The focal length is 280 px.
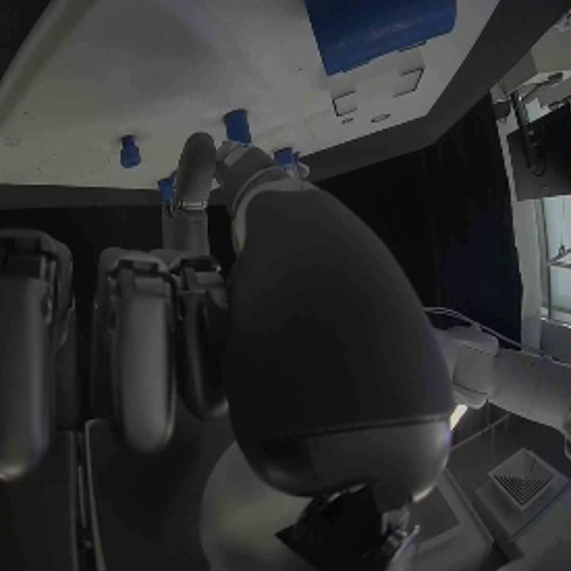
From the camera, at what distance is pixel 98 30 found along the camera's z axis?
2.41 inches

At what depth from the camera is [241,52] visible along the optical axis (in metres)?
0.126

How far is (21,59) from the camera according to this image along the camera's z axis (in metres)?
0.065

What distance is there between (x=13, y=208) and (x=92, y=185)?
0.119m

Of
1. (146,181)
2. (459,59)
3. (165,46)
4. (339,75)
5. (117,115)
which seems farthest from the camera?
(146,181)

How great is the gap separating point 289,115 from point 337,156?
30.4 centimetres

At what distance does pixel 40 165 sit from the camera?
154 millimetres

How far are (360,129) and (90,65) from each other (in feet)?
1.075

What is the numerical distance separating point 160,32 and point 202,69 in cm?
3.4

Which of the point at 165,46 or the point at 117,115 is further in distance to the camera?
the point at 117,115

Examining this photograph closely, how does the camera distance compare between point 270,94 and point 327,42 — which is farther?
point 270,94

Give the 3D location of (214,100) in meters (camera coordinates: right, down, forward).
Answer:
(-0.039, -0.085, 0.142)

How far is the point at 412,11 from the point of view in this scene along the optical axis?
0.269ft

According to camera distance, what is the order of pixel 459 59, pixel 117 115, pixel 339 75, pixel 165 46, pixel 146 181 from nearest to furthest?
pixel 165 46, pixel 117 115, pixel 339 75, pixel 459 59, pixel 146 181

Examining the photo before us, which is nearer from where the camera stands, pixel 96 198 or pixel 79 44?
pixel 79 44

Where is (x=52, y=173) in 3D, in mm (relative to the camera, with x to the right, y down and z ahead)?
(-199, -71, 177)

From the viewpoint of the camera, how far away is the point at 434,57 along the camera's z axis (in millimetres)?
184

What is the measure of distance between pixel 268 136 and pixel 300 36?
0.468 feet

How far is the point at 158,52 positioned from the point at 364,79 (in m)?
0.133

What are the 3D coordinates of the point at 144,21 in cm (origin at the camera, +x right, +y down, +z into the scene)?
(-4.6, -7.1, 6.8)

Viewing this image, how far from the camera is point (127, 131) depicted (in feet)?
0.451

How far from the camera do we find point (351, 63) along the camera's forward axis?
0.335 ft

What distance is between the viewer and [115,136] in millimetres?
136
